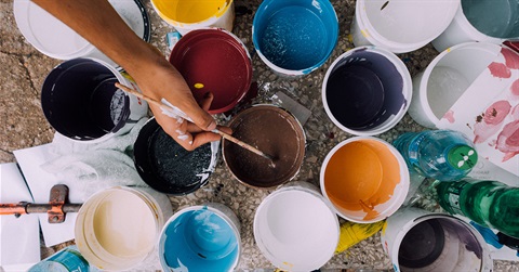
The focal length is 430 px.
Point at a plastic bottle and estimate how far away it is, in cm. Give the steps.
Location: (438, 154)
Endpoints: (394, 144), (477, 160)
Apparent span = √((477 - 394)² + (160 - 144)²) = 85 px
Actual span ≈ 14.0 cm
Distance from the camera = focal length × actual span / apparent span = 430 × 14.0 / 85 = 70.8 cm
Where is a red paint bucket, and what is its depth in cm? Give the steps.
Location: (214, 66)
Endpoints: (186, 34), (241, 99)
Apparent span = √((241 - 186)² + (99 - 34)²) = 85 px
Actual span ≈ 15.2 cm
Distance from the camera = focal length × actual span / apparent span = 430 × 15.2 / 85 = 76.9 cm
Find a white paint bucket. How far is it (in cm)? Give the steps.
Location: (448, 79)
Endpoints: (411, 116), (486, 42)
Apparent span = √((486 - 411)² + (116 - 42)²) = 105 px
Actual span ≈ 19.4 cm
Distance from the camera = focal length × actual span / apparent span = 430 × 19.4 / 105 = 79.4 cm
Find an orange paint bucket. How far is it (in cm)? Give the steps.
Location: (364, 179)
Endpoints: (324, 158), (403, 199)
Apparent span = √((403 - 324)² + (199 - 158)²) = 89 px
Actual span ≈ 16.3 cm
Distance from the camera = focal length × actual span / apparent span = 430 × 16.3 / 89 = 78.8 cm
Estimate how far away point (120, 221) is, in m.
0.791
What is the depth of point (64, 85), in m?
0.774
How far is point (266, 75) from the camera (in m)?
0.839
